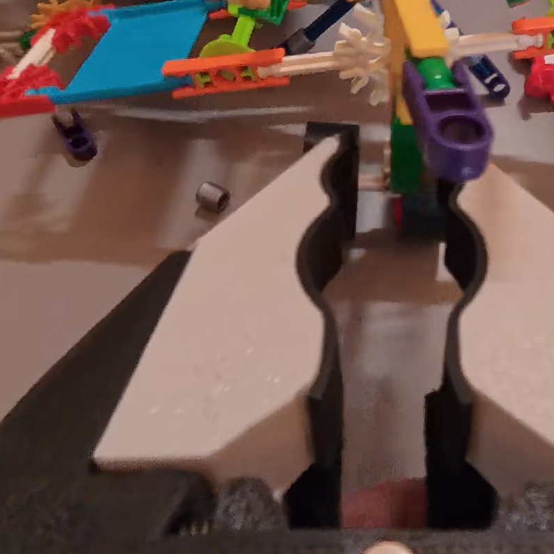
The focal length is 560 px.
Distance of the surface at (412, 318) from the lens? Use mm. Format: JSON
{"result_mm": 201}
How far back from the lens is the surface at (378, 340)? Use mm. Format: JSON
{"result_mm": 199}
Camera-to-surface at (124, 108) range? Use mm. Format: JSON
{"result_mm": 252}
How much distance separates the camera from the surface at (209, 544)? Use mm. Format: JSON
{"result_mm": 58}
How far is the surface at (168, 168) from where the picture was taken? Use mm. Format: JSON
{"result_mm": 238}
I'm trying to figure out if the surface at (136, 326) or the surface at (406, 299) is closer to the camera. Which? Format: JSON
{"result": "surface at (136, 326)"}
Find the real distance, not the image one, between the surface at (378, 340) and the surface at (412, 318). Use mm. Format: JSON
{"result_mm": 15}
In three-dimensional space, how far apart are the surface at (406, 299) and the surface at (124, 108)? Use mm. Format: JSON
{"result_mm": 147}
